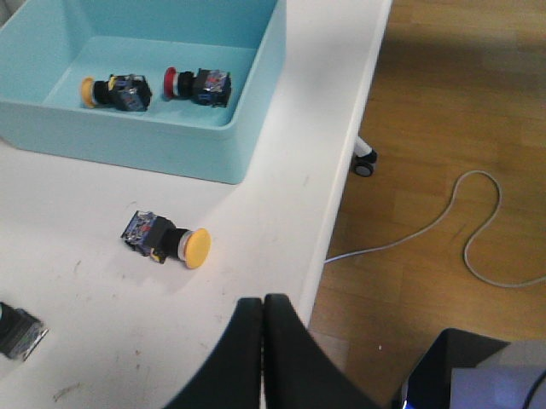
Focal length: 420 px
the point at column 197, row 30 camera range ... 579 mm
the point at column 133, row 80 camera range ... 505 mm
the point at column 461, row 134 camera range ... 1475 mm
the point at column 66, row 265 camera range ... 417 mm
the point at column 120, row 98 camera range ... 506 mm
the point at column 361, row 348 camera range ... 1112 mm
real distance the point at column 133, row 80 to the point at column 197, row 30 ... 131 mm
